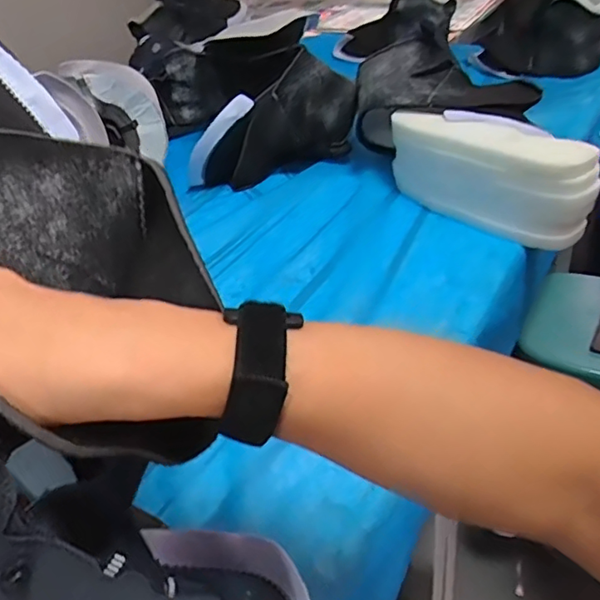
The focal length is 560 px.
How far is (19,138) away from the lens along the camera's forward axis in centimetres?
28.3

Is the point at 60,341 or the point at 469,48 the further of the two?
the point at 469,48

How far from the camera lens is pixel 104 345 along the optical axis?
220mm

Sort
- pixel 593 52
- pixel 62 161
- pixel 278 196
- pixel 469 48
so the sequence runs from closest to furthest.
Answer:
pixel 62 161
pixel 278 196
pixel 593 52
pixel 469 48

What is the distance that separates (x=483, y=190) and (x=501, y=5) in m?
1.280

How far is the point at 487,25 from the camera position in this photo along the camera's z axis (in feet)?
5.665

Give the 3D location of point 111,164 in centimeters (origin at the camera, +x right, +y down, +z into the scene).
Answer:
(-10.4, -7.5, 31.2)

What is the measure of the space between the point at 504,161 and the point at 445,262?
0.131 meters

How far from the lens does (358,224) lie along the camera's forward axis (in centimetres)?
73.0

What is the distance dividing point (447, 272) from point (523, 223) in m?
0.116

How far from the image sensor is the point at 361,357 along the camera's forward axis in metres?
0.238

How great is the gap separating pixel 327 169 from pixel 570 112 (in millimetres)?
448

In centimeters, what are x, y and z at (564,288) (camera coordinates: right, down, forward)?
(48.0, -2.0, 101.4)

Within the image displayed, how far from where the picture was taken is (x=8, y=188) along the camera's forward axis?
0.929 ft

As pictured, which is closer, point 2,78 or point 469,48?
point 2,78

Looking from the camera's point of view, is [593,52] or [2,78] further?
[593,52]

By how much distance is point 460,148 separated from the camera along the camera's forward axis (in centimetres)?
66.7

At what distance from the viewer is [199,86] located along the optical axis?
1029 mm

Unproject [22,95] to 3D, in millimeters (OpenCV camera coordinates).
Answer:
(-231, -170, 471)

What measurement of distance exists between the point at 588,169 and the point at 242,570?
1.766 ft

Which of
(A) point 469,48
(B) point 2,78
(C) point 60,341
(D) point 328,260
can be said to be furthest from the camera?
(A) point 469,48

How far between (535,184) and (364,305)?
23.4cm

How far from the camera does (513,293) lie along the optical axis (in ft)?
2.092
